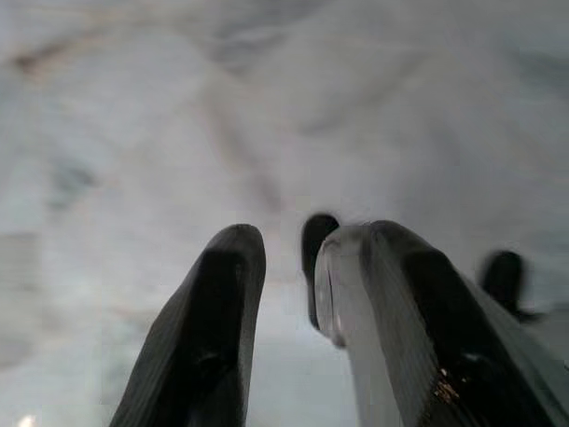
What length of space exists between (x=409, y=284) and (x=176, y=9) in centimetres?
80.4

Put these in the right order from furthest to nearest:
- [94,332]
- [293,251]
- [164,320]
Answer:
[94,332]
[293,251]
[164,320]

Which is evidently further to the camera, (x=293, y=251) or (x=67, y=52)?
(x=67, y=52)

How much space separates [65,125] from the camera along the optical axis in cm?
73.5

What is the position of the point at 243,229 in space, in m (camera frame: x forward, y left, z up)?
(0.093, 0.010, -0.004)

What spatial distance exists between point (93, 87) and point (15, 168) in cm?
22.3

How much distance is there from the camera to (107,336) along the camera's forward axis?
0.706 m

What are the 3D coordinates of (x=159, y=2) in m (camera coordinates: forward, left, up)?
(0.727, 0.240, 0.408)

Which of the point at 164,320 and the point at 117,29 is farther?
the point at 117,29

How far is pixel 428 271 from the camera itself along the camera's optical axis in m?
0.070

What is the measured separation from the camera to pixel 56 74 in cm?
73.7

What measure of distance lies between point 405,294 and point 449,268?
1.1cm

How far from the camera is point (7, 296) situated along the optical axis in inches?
29.26

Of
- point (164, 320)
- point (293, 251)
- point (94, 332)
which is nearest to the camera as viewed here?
point (164, 320)

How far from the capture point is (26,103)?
0.740m

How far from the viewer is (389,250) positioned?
0.081 metres

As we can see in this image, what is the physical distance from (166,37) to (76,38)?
0.181m

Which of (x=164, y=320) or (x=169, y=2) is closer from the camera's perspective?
(x=164, y=320)

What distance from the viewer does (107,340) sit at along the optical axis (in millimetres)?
706

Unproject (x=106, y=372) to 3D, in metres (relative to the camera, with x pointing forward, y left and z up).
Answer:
(0.707, 0.330, -0.296)

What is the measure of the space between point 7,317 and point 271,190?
580 mm

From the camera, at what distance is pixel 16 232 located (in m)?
0.742

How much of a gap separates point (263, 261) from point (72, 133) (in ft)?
2.535
